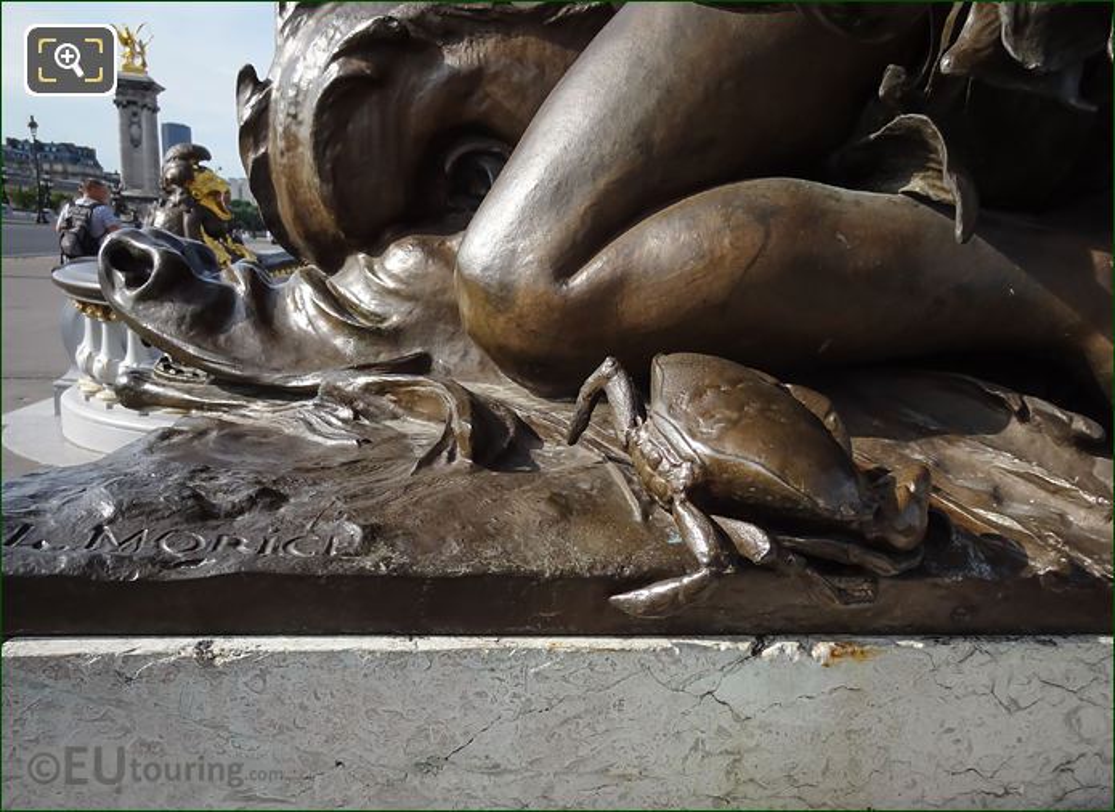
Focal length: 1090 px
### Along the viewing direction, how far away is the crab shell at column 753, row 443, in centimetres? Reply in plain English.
Measured from the camera, the crab shell at column 753, row 443 is 80.5 cm away.

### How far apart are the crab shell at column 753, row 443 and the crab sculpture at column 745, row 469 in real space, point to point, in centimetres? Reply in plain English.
From the crab shell at column 753, row 443 to the crab sculpture at column 745, row 469 it is 2.1 cm.

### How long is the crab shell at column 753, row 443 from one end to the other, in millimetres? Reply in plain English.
In real life, the crab shell at column 753, row 443 is about 193 mm long.

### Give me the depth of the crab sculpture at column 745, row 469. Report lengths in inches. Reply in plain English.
The crab sculpture at column 745, row 469 is at a depth of 31.4 in.

